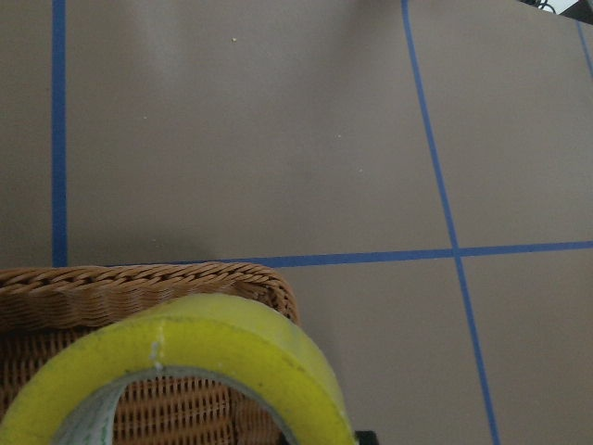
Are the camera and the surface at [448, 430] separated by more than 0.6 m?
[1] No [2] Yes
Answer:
[1]
